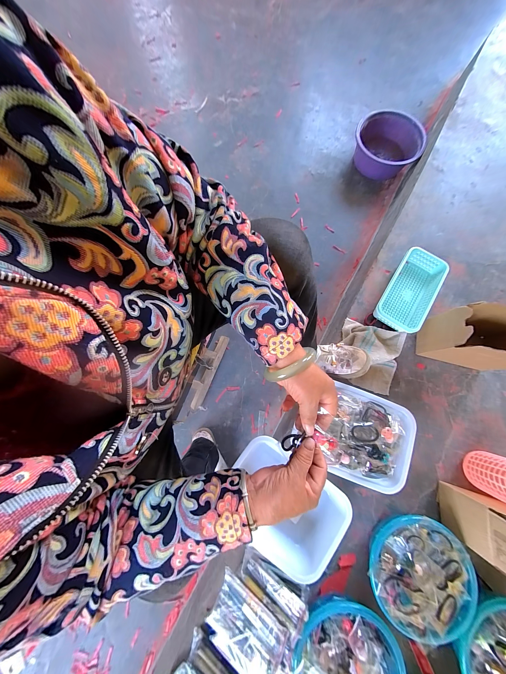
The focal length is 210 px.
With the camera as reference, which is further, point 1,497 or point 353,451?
point 353,451

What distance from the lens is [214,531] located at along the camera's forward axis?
245mm

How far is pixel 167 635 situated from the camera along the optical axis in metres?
0.67

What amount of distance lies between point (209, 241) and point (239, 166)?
1061mm

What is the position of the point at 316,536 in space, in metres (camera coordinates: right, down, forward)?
(0.155, 0.491, 0.523)

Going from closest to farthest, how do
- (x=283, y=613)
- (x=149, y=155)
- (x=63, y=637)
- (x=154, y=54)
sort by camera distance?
1. (x=149, y=155)
2. (x=283, y=613)
3. (x=63, y=637)
4. (x=154, y=54)

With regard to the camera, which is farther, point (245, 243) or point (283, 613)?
point (283, 613)

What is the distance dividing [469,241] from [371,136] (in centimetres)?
63.9

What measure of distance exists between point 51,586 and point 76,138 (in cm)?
35.1

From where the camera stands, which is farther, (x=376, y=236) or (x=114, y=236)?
(x=376, y=236)

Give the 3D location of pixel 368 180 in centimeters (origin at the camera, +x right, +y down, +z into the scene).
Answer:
(52.1, -70.7, 95.8)

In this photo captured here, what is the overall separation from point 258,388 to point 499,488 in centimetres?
64.0

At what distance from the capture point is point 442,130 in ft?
2.63

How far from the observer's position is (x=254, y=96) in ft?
3.60

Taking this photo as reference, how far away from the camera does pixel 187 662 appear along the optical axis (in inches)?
18.64

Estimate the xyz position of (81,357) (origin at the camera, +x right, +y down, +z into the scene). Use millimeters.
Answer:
(-108, 13, 134)

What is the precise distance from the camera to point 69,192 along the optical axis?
0.441ft

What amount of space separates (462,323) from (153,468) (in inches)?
28.60

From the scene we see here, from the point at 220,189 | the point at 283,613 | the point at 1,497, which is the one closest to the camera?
the point at 1,497

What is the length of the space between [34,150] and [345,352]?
0.60 m

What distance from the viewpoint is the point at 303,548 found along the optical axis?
522mm

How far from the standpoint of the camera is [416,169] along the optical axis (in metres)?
0.87

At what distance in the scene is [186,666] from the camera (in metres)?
0.47
